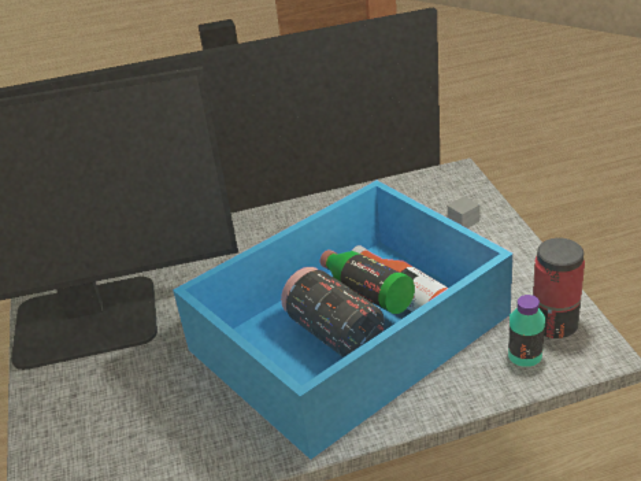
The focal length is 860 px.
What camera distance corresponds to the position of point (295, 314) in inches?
51.09

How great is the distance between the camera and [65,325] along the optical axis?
1.398 m

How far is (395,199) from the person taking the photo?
1409 millimetres

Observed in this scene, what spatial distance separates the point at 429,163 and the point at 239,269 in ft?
2.457

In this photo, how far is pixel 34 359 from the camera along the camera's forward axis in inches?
52.73

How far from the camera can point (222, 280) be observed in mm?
1301

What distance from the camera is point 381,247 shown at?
1.491m

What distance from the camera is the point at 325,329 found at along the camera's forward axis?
1245mm

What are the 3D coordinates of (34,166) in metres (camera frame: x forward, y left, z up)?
(1.239, 0.398, 0.103)

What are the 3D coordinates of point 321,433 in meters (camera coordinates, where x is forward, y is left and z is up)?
(1.125, -0.001, -0.253)

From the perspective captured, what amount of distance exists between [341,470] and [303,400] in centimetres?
13.3

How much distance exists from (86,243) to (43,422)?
0.269 m

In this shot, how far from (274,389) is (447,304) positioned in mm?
268

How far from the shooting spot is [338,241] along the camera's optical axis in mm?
1433

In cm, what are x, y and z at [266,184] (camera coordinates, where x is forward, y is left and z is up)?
(184.5, 11.4, 11.9)

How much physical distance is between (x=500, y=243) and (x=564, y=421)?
947 mm

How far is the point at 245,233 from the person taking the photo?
1.572 m
